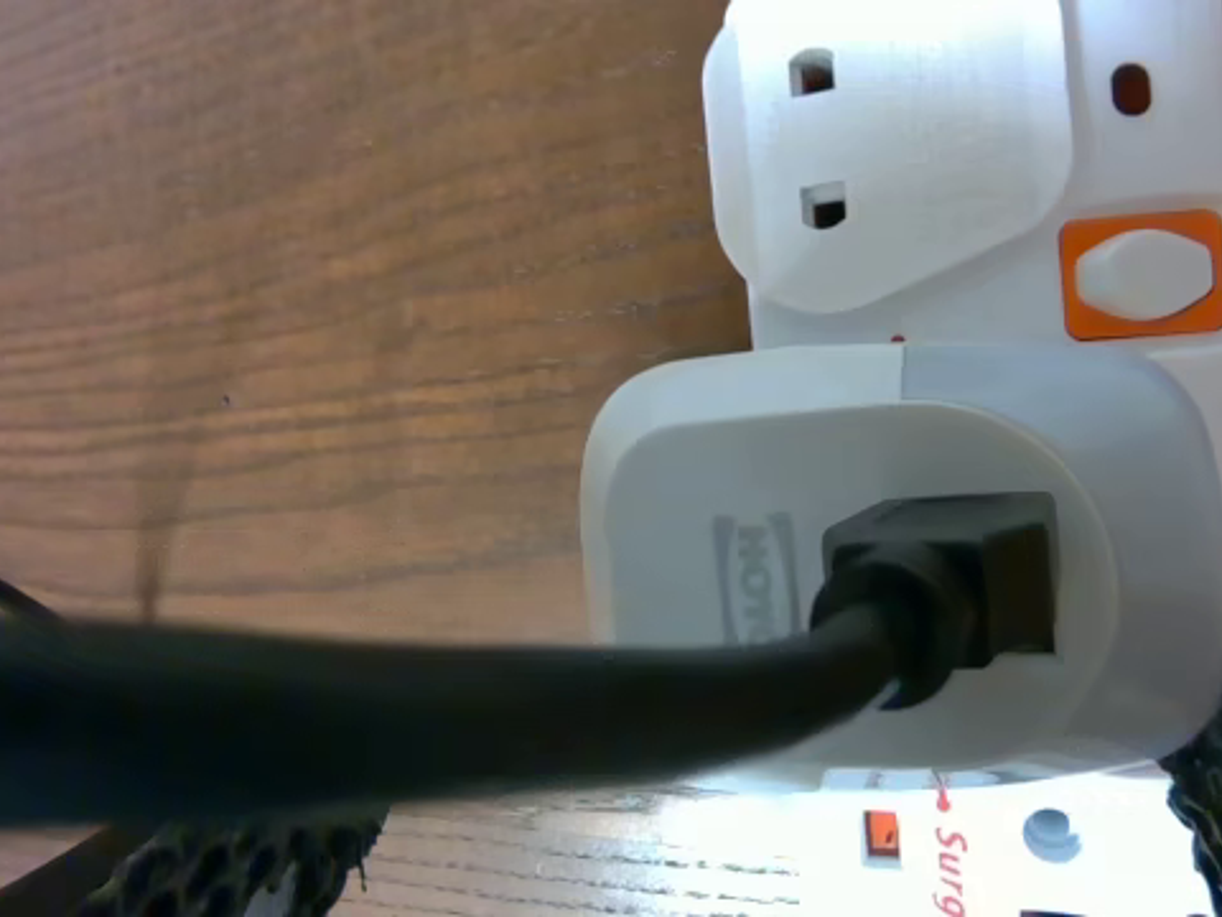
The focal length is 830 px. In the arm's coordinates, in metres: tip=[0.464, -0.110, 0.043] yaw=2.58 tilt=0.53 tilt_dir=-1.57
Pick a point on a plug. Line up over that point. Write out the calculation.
Plug: at (887, 110)
Where the gripper would land: (819, 657)
Offset right in the image ≈ 0.016 m
Offset up in the image ≈ 0.080 m
Image right, in the arm's axes = (cos(yaw), sin(yaw)) = (cos(2.58), sin(2.58)) = (-0.846, 0.533)
Image up, in the arm's axes = (-sin(yaw), cos(yaw)) = (-0.533, -0.846)
Move = offset right × image right + offset up × image up = 0.016 × (-0.846, 0.533) + 0.080 × (-0.533, -0.846) = (-0.056, -0.059) m
Target = tip + move = (0.464, -0.110) + (-0.056, -0.059) = (0.408, -0.169) m
Distance to move = √((-0.056)² + (-0.059)²) = 0.081 m
Lined up before moving (within 0.02 m)? 0.081 ≥ 0.02, so no
